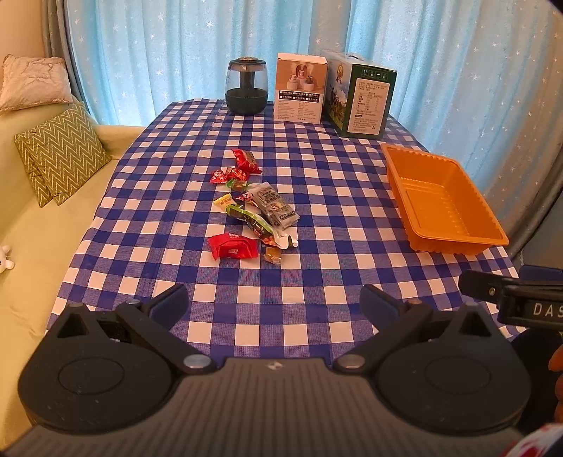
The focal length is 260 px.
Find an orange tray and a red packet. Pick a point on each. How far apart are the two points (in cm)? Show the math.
Orange tray: pixel (446, 216), depth ≈ 45.9 cm
Red packet: pixel (225, 245), depth ≈ 34.7 cm
Offset across the image ≈ 42.2 cm
Depth offset = 45.9 - 34.7 = 11.2 cm
Straight-line distance = sqrt(offset across the image^2 + depth offset^2) = sqrt(42.2^2 + 11.2^2) = 43.7 cm
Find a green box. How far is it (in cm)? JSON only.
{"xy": [360, 88], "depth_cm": 55.7}
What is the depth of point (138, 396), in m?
0.04
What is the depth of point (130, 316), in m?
0.08
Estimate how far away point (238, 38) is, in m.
0.80
